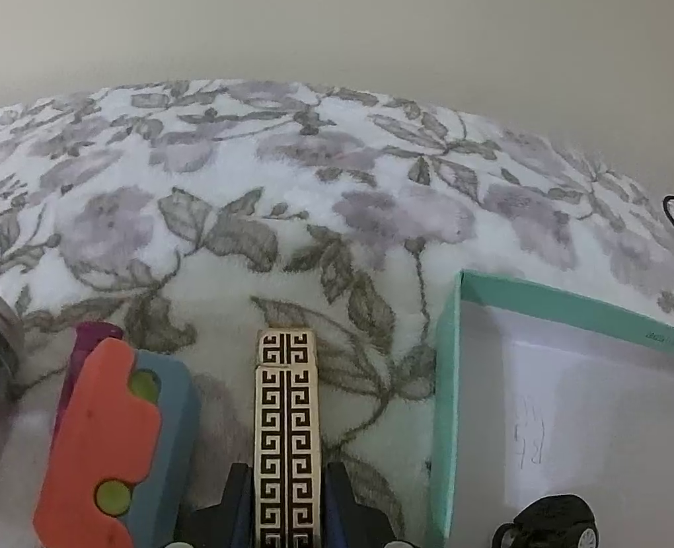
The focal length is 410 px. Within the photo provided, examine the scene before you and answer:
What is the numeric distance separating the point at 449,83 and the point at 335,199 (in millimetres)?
207

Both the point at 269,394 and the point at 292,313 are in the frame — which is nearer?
the point at 269,394

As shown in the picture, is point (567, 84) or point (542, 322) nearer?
point (542, 322)

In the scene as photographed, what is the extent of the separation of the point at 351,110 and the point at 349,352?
0.212m

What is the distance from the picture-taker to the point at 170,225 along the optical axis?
0.193 meters

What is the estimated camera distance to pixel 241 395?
0.136 meters

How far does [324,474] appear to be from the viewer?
0.109m

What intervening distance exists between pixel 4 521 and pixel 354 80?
391mm

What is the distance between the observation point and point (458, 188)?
0.231 meters

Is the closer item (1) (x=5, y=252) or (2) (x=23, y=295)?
(2) (x=23, y=295)

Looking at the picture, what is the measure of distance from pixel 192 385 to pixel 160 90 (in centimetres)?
31.7

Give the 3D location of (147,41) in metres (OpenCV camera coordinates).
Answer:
(-0.177, -0.252, 0.337)

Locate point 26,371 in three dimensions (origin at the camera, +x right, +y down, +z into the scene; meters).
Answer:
(-0.131, 0.035, 0.132)

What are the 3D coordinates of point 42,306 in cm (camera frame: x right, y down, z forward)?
(-13.8, 0.8, 15.6)

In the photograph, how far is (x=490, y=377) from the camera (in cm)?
14.6

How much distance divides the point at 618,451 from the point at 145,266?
225mm

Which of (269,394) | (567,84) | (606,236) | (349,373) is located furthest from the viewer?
(567,84)

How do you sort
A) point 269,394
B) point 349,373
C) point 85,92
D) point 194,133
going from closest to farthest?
point 269,394, point 349,373, point 194,133, point 85,92

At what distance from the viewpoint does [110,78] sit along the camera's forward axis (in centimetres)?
36.1

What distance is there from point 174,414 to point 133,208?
0.135 meters

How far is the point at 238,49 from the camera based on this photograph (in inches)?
13.31

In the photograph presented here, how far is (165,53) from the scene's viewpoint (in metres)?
0.346

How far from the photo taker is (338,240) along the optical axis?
0.627ft
